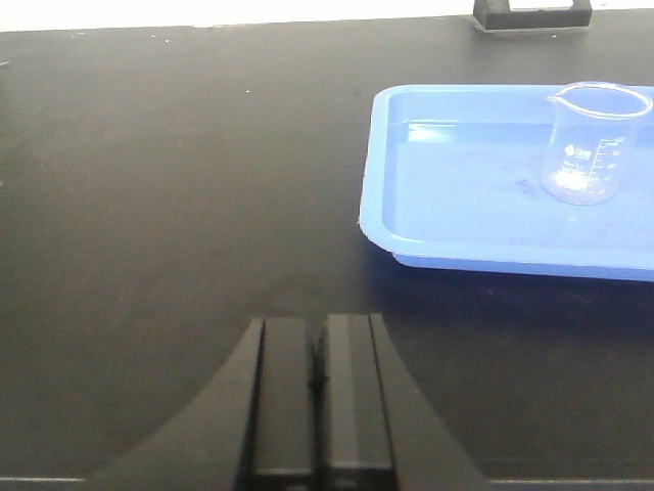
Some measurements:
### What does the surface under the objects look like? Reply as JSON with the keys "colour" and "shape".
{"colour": "dark", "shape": "flat"}

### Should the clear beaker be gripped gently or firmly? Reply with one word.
Gently

### Compute the norm of the vector from the blue tray at pixel (x=460, y=226) to the spot at pixel (x=99, y=204). Give it in metres. Number only.
0.282

### i need the depth for the blue tray at pixel (x=460, y=226)
Give it in metres. Number only.
0.358

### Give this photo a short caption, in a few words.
Gripper facing a beaker in a tray

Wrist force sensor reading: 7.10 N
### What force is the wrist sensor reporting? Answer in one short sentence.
The wrist sensor is reporting 7.10 N.

### Let me know the depth of the spot at pixel (x=205, y=20). Give it in metres. Number only.
0.810

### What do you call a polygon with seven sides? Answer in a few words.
A heptagon

